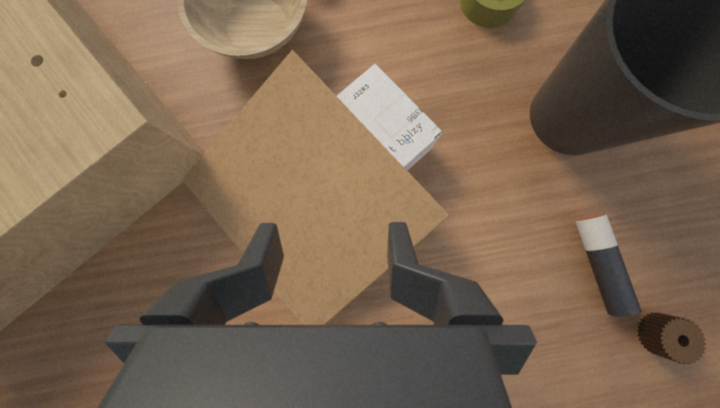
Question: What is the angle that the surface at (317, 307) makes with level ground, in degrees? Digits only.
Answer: 17

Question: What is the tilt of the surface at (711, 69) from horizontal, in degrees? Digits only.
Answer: 81

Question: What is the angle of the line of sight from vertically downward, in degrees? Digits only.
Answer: 8

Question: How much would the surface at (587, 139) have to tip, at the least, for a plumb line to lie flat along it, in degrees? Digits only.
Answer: 8

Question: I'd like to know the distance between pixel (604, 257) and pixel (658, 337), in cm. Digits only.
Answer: 6

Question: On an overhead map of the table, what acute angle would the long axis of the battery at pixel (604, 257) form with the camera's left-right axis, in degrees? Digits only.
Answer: 76

